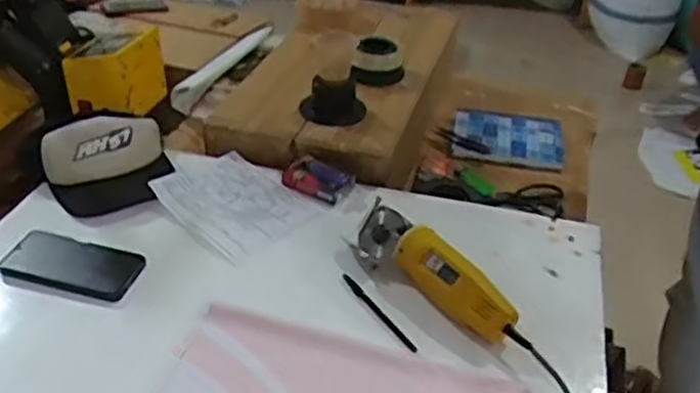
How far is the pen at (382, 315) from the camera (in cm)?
87.5
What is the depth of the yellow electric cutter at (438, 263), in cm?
87.7
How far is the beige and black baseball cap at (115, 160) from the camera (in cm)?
103.8
